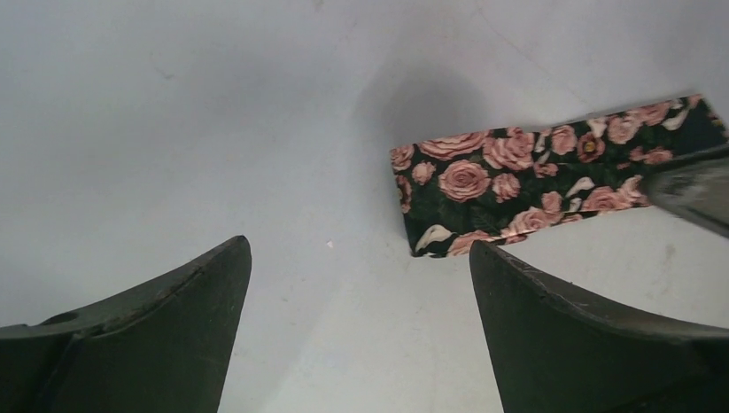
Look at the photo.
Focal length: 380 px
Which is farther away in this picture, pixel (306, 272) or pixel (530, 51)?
pixel (530, 51)

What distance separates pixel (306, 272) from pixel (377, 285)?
4.5 cm

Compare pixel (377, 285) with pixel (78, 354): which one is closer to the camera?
pixel (78, 354)

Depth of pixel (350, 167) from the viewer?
22.6 cm

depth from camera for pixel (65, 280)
18.6 cm

